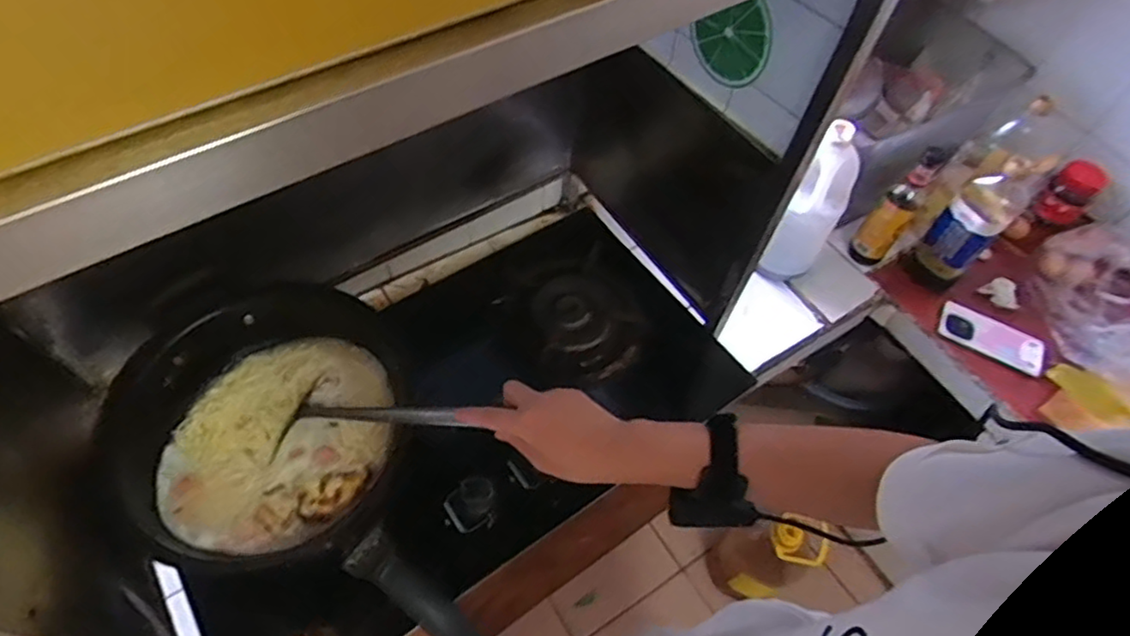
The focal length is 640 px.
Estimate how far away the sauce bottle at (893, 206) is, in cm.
104.0
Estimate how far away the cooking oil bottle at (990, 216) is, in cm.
100.6
